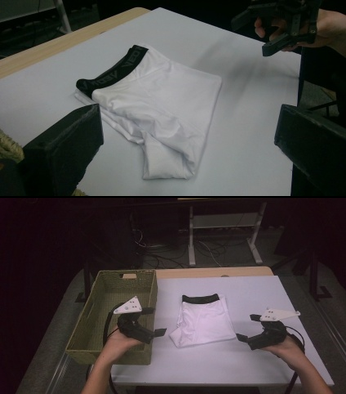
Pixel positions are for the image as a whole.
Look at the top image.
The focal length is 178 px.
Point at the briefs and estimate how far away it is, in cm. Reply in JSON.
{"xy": [163, 106], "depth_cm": 31.0}
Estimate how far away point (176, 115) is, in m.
0.300
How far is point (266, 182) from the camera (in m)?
0.247
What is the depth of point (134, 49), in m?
0.385
